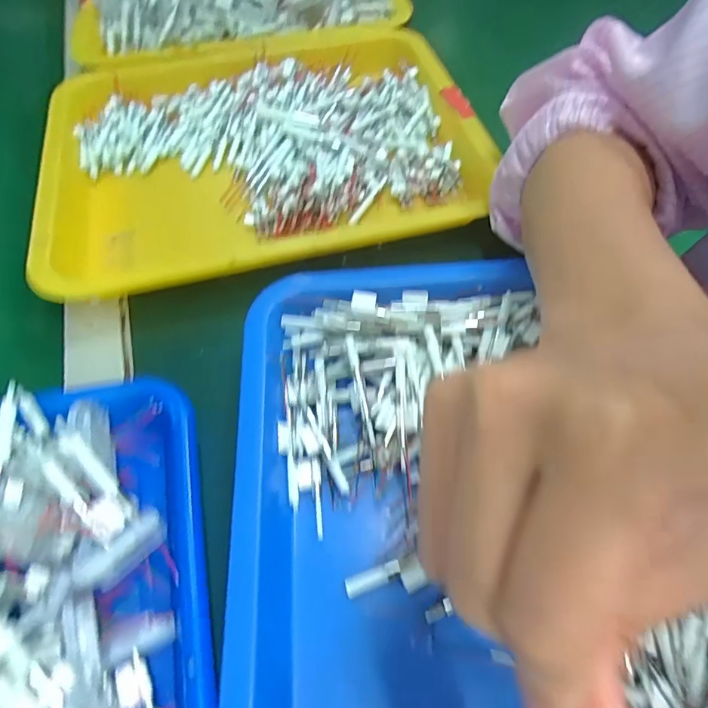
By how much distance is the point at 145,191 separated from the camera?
14.70 inches

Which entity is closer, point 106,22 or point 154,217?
point 154,217

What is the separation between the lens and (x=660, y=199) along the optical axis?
0.239m

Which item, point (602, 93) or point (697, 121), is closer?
point (697, 121)

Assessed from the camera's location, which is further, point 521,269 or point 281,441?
point 521,269

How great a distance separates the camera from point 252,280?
324 millimetres

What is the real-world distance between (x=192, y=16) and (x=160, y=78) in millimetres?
69

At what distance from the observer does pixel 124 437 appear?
250mm

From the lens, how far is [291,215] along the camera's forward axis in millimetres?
341

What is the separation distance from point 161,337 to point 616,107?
29.4 cm

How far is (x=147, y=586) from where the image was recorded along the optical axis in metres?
0.213

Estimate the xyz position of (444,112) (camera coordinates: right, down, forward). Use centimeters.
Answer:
(7.5, -20.0, 38.9)

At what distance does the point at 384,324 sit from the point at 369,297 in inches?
0.74

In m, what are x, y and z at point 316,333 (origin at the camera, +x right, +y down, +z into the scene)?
(-0.022, -0.012, 0.282)

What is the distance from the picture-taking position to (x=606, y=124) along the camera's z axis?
9.21 inches

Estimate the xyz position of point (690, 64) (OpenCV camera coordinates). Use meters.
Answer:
(0.140, -0.120, 0.195)

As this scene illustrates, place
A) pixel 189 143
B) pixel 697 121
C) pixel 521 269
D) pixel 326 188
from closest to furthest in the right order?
pixel 697 121, pixel 521 269, pixel 326 188, pixel 189 143

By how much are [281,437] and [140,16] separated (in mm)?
451

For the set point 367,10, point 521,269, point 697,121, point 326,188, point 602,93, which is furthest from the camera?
point 367,10

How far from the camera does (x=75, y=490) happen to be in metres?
0.199

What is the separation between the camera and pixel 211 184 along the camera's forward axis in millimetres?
379

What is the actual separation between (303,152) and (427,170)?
9.8 cm

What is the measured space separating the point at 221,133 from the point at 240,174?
4.4cm
